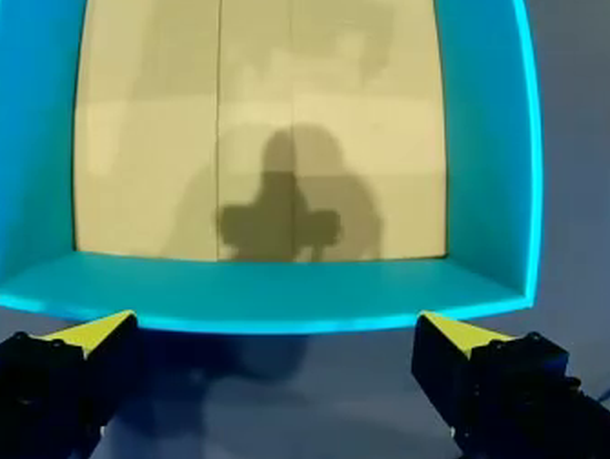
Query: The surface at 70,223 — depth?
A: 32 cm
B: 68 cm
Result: A: 32 cm
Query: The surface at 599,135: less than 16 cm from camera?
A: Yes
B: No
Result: B: No
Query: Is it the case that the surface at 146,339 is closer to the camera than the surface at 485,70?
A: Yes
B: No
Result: B: No
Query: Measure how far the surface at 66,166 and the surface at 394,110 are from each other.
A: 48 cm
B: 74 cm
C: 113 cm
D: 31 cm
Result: D: 31 cm
